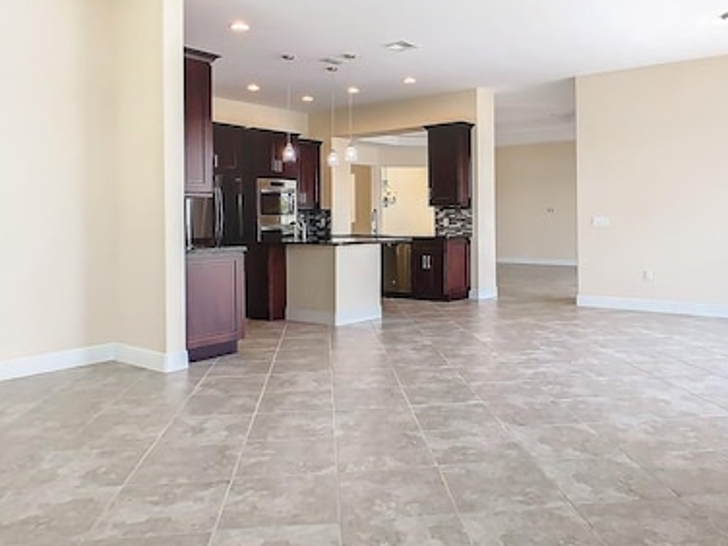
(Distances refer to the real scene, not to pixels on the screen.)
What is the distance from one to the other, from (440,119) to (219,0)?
15.0ft

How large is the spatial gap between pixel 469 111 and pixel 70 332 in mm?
5946

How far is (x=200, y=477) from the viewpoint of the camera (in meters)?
2.97

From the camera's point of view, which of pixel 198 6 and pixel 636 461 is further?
pixel 198 6

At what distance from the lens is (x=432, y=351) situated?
5.57 metres

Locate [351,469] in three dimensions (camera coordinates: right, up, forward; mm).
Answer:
(-49, -905, 3008)

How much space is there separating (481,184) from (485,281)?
54.3 inches

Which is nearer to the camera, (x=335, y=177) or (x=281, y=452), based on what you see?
(x=281, y=452)

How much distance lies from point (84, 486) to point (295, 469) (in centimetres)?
91

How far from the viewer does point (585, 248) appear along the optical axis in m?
8.01

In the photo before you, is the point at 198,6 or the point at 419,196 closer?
the point at 198,6

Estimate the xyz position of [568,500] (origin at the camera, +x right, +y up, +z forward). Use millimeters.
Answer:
(852, -933, 2623)

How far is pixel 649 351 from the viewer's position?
5393mm

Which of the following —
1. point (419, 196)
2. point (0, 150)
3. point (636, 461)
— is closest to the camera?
point (636, 461)

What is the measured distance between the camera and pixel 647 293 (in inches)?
297

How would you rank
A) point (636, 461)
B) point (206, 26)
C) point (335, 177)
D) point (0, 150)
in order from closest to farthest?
point (636, 461) → point (0, 150) → point (206, 26) → point (335, 177)

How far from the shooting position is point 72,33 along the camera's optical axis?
4.95 m

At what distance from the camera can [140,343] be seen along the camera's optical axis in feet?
16.9

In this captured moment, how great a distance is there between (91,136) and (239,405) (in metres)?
2.61

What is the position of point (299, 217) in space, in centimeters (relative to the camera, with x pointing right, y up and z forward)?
(-99, 89, 987)

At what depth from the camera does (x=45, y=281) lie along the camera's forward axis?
4965 mm

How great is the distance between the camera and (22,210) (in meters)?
4.80

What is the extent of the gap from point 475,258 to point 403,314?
5.70ft
